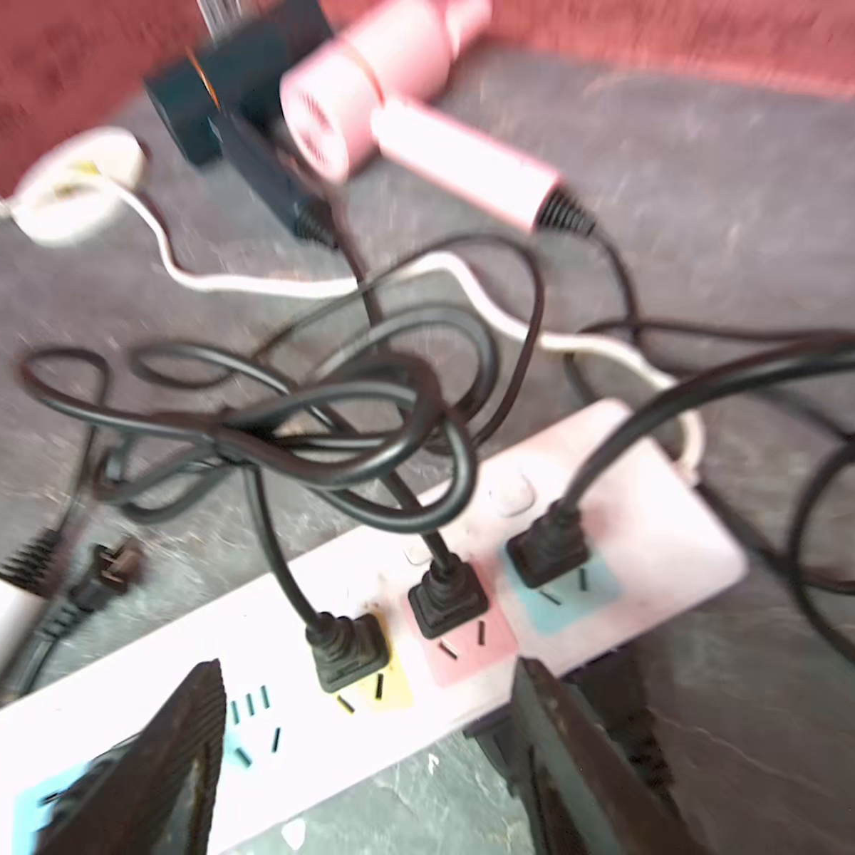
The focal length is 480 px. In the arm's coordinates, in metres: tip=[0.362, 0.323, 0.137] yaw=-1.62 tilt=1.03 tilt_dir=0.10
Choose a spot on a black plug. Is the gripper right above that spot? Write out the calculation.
Black plug: pixel (551, 550)
Going straight down, the gripper lands at: (431, 712)
Gap right in the picture: about 0.047 m
Gap up in the picture: about 0.044 m
Picture right, in the arm's axes = (cos(yaw), sin(yaw)) = (cos(-1.62), sin(-1.62)) = (-0.049, -0.999)
Picture up, in the arm's axes = (-sin(yaw), cos(yaw)) = (0.999, -0.049)
Move = gap right * picture right + gap up * picture up = 0.047 * (-0.049, -0.999) + 0.044 * (0.999, -0.049) = (0.042, -0.049) m
New position = tip + move = (0.362, 0.323) + (0.042, -0.049) = (0.404, 0.274) m
Distance to move = sqrt(0.042^2 + (-0.049)^2) = 0.065 m
Lined up (within 0.02 m)? 0.065 >= 0.02, so no
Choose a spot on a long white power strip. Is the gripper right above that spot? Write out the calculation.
Long white power strip: pixel (308, 740)
Going straight down, the gripper lands at: (431, 712)
Gap right in the picture: about -0.045 m
Gap up in the picture: about -0.009 m
Picture right, in the arm's axes = (cos(yaw), sin(yaw)) = (cos(-1.62), sin(-1.62)) = (-0.049, -0.999)
Picture up, in the arm's axes = (-sin(yaw), cos(yaw)) = (0.999, -0.049)
Move = gap right * picture right + gap up * picture up = -0.045 * (-0.049, -0.999) + (-0.009) * (0.999, -0.049) = (-0.007, 0.045) m
New position = tip + move = (0.362, 0.323) + (-0.007, 0.045) = (0.355, 0.368) m
Distance to move = sqrt((-0.007)^2 + 0.045^2) = 0.046 m
Lined up (within 0.02 m)? 0.046 >= 0.02, so no
